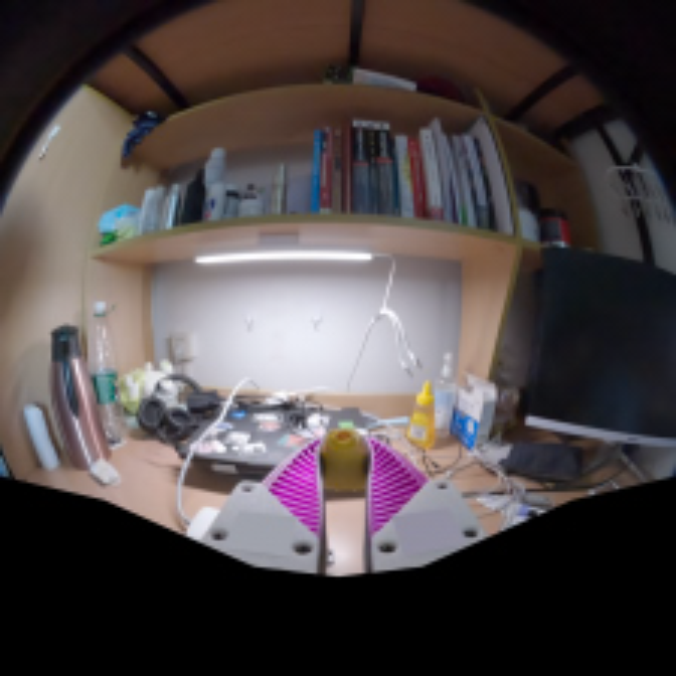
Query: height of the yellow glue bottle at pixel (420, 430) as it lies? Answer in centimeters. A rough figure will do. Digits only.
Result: 13
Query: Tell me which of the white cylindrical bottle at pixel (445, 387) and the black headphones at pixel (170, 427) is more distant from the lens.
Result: white cylindrical bottle
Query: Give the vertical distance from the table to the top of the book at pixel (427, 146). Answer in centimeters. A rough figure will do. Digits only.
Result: 69
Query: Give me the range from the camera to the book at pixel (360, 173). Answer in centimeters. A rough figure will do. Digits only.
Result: 45
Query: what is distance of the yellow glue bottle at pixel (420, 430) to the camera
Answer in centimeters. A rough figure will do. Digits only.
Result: 53
